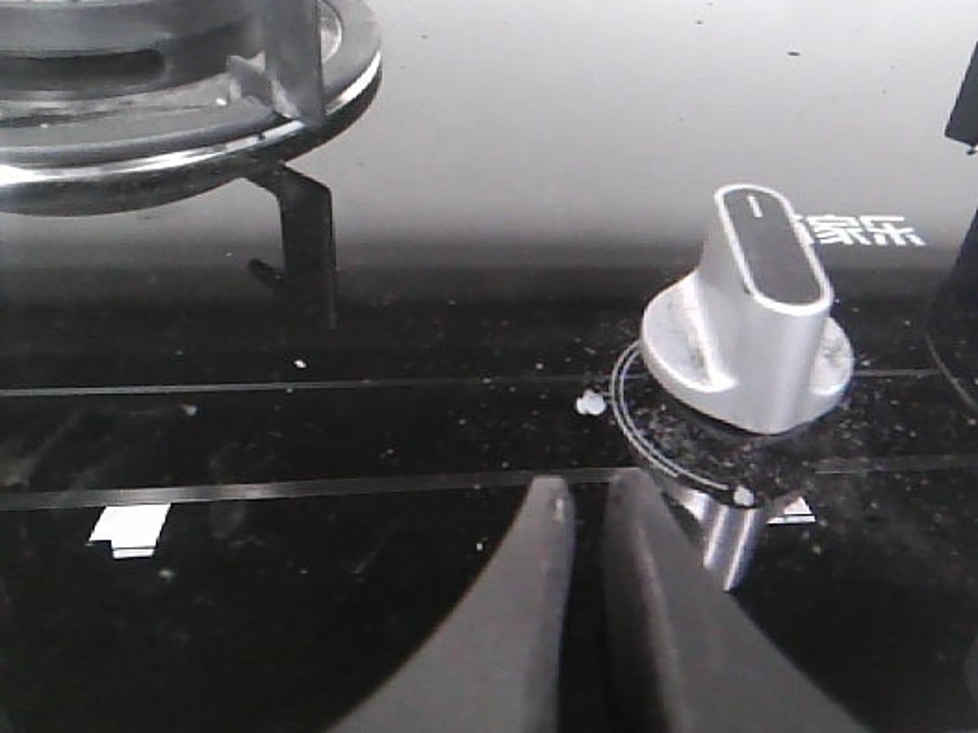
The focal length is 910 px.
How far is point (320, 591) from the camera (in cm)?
14.8
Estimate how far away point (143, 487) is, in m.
0.163
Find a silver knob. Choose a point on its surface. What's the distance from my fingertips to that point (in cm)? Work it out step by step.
Where the fingertips would meet: at (591, 543), depth ~ 11.6 cm
Silver knob: at (745, 340), depth ~ 16.6 cm
Forward = object depth - fingertip depth = 16.6 - 11.6 = 5.0 cm
Right of the fingertips ~ 2.8 cm
Down from the fingertips ~ -2.3 cm
Total distance = sqrt(forward**2 + right**2 + down**2) = sqrt(5.0**2 + 2.8**2 + (-2.3)**2) = 6.2 cm
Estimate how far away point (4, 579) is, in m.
0.144
